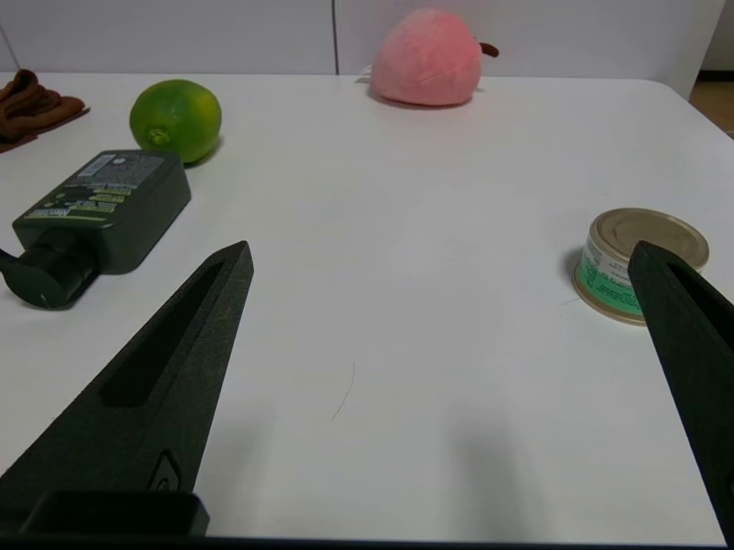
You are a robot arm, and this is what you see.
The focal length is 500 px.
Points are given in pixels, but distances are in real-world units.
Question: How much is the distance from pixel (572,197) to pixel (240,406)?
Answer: roughly 0.290m

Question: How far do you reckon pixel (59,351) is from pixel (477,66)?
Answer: roughly 0.455m

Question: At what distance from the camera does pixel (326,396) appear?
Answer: roughly 0.238m

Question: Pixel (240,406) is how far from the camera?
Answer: roughly 0.236m

